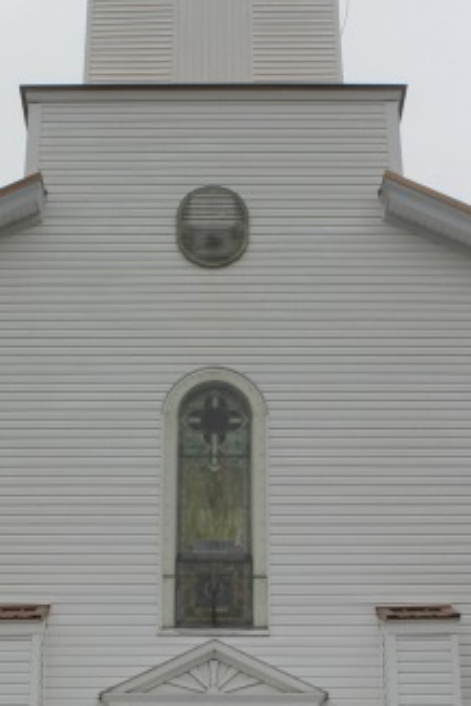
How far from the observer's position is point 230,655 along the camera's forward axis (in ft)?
50.7

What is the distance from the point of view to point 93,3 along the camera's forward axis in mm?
20729

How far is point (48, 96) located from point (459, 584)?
23.5 feet

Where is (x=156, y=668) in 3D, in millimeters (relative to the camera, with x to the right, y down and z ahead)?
(-747, 2994, 15381)

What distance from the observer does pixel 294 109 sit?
61.1ft

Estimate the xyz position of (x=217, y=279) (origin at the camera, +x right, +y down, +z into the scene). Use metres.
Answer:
(-0.20, -0.77, 17.49)

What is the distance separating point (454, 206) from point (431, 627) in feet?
15.2

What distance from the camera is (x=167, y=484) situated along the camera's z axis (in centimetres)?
1642

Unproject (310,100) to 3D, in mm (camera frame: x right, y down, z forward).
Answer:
(829, -2812, 18643)

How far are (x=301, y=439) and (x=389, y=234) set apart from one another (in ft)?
8.54

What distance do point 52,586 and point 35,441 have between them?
1.56m

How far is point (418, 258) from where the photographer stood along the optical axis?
695 inches

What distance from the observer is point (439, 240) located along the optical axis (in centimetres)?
1770

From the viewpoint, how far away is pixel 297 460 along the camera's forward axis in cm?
1658

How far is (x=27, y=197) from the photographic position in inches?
694

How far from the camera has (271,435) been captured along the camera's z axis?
658 inches

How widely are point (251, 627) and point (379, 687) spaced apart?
1374 millimetres
